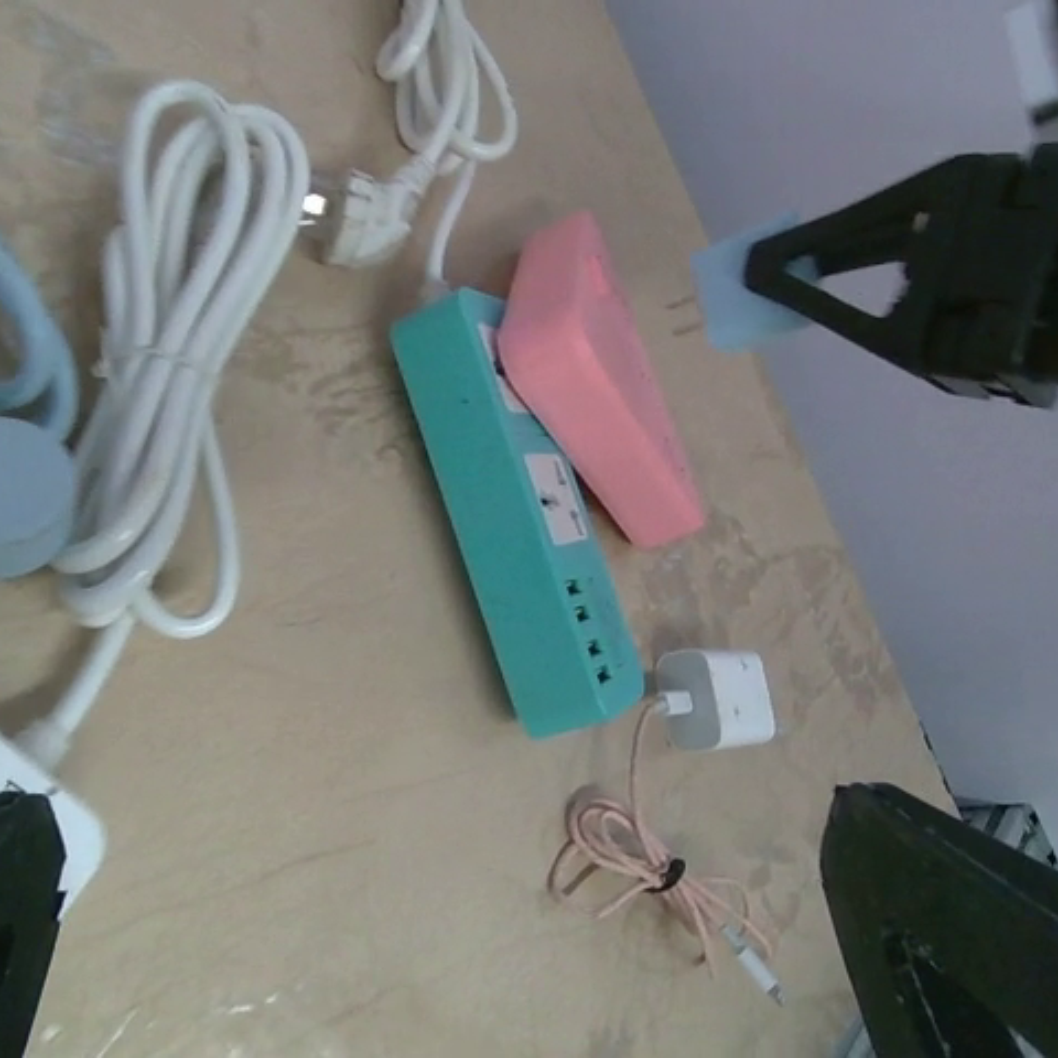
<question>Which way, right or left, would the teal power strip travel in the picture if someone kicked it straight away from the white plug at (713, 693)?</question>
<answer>Left</answer>
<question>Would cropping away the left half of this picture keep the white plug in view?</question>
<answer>Yes</answer>
